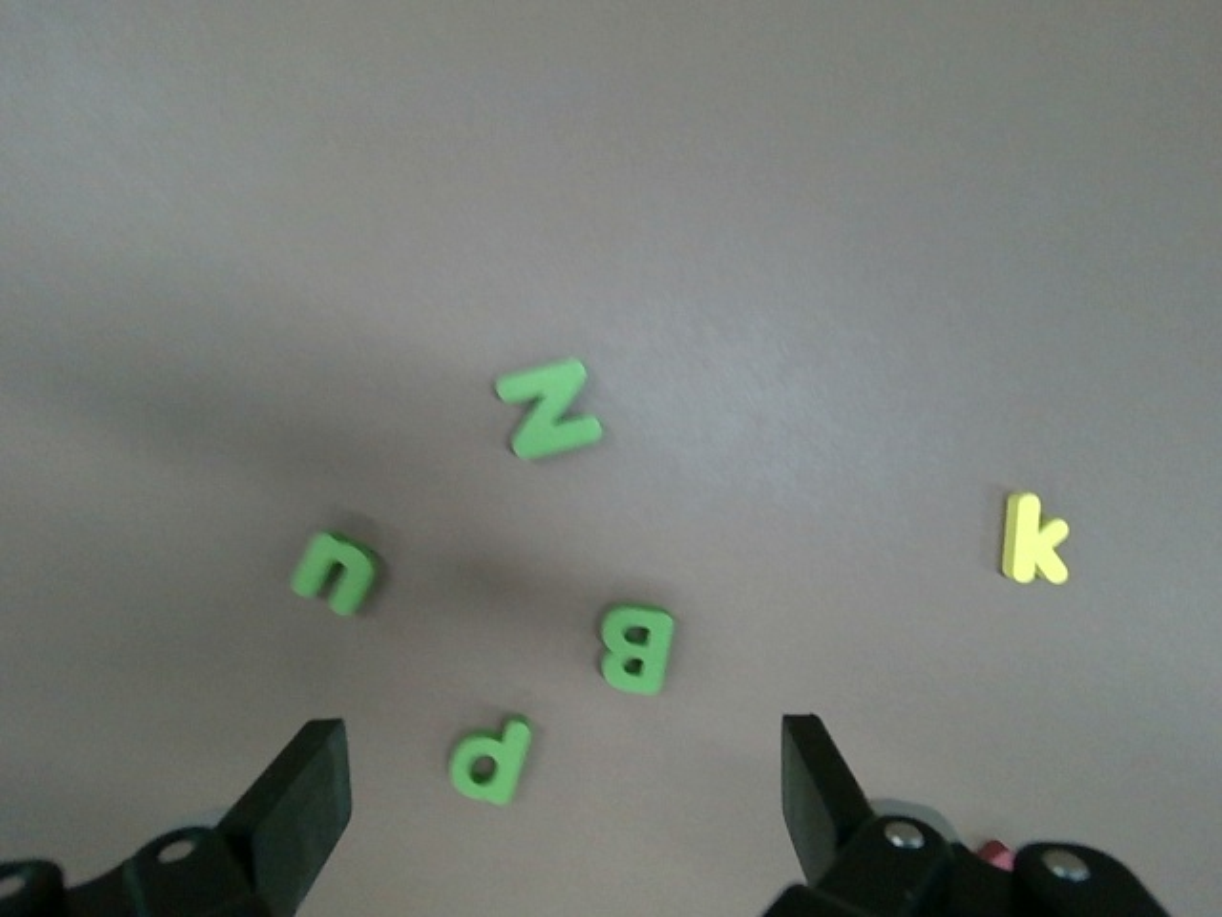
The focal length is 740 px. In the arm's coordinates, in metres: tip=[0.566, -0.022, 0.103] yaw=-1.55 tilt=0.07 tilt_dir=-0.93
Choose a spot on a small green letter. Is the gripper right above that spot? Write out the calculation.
Small green letter: pixel (638, 631)
Where the gripper would land: (565, 604)
Gap right in the picture ~ 0.027 m
Gap up in the picture ~ -0.012 m
Picture right, in the arm's axes = (cos(yaw), sin(yaw)) = (cos(-1.55), sin(-1.55)) = (0.021, -1.000)
Picture up, in the arm's axes = (-sin(yaw), cos(yaw)) = (1.000, 0.021)
Move = gap right * picture right + gap up * picture up = 0.027 * (0.021, -1.000) + (-0.012) * (1.000, 0.021) = (-0.011, -0.027) m
Goal = tip + move = (0.566, -0.022) + (-0.011, -0.027) = (0.555, -0.049) m
Distance to move = sqrt((-0.011)**2 + (-0.027)**2) = 0.029 m
Lined up (within 0.02 m)? 0.029 >= 0.02, so no
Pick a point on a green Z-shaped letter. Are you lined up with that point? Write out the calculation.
Green Z-shaped letter: pixel (545, 434)
Where the gripper would land: (565, 604)
Gap right in the picture ~ -0.006 m
Gap up in the picture ~ 0.062 m
Picture right, in the arm's axes = (cos(yaw), sin(yaw)) = (cos(-1.55), sin(-1.55)) = (0.021, -1.000)
Picture up, in the arm's axes = (-sin(yaw), cos(yaw)) = (1.000, 0.021)
Move = gap right * picture right + gap up * picture up = -0.006 * (0.021, -1.000) + 0.062 * (1.000, 0.021) = (0.062, 0.007) m
Goal = tip + move = (0.566, -0.022) + (0.062, 0.007) = (0.628, -0.015) m
Distance to move = sqrt(0.062**2 + 0.007**2) = 0.062 m
Lined up (within 0.02 m)? 0.062 >= 0.02, so no
